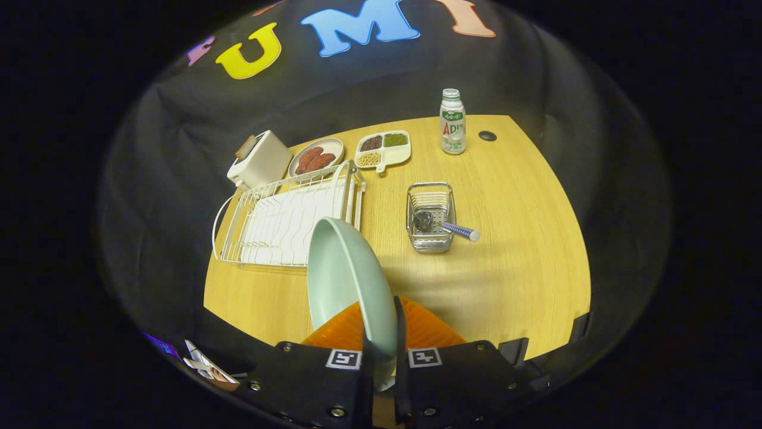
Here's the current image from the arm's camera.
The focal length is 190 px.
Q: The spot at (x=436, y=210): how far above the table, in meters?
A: 0.017 metres
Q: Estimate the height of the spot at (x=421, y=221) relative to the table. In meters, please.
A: 0.022 metres
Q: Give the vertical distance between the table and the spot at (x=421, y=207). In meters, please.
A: 0.027 metres
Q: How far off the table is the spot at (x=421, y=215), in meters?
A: 0.024 metres
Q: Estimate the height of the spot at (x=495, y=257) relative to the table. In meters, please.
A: 0.000 metres
